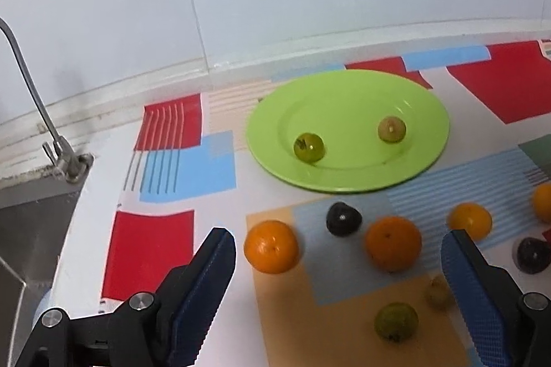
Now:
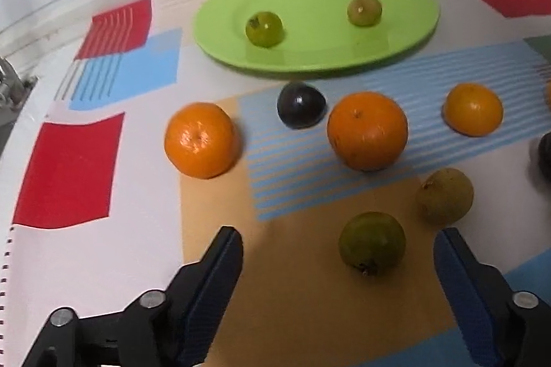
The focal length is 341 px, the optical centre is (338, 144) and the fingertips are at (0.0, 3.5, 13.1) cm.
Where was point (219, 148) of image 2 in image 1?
[287, 255]
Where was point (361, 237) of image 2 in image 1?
[389, 318]
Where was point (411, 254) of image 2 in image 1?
[422, 329]
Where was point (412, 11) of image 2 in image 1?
[428, 127]
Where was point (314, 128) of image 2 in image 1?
[353, 236]
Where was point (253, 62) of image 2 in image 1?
[303, 182]
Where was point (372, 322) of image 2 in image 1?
out of view
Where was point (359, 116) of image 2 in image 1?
[388, 236]
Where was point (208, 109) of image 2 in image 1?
[278, 226]
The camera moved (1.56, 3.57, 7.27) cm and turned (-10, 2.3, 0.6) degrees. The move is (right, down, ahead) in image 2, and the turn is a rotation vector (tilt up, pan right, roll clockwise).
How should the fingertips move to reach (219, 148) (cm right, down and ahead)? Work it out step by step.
Same point in image 1: (287, 255)
Lens distortion: small
With the camera's turn undone = (287, 255) rotated by (10, -2.3, -0.6) degrees = (276, 193)
Disparity in x = 276 − 219 = 57 px
Pixels from centre = 276 − 338 = -62 px
Depth = (focal length × move right − pixels from centre × move ahead) / disparity = (341 × 1.56 − (-62) × 7.27) / 57 = (531.96 − (-450.74)) / 57 = 982.7 / 57 = 17.2 cm
Right of the camera ≈ -6.2 cm
Down from the camera ≈ 0.2 cm
Offset = (right, down, depth) − fingertips = (-6.2, 0.2, 17.2) − (0.0, 3.5, 13.1) = (-6.2, -3.3, 4.1) cm
Between the fingers? no
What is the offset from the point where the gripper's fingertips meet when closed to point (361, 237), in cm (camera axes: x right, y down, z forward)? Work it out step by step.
Same point in image 1: (389, 318)
Lens distortion: too large to triangulate
Estimated depth ≈ 13.0 cm
Right of the camera = (x − centre x) × depth / focal length = (361 − 338) × 13.0 / 341 = 0.9 cm
Down from the camera = (y − centre y) × depth / focal length = (237 − 144) × 13.0 / 341 = 3.5 cm
Offset = (right, down, depth) − fingertips = (0.9, 3.5, 13.0) − (0.0, 3.5, 13.1) = (0.9, 0.0, -0.1) cm
Between the fingers? yes
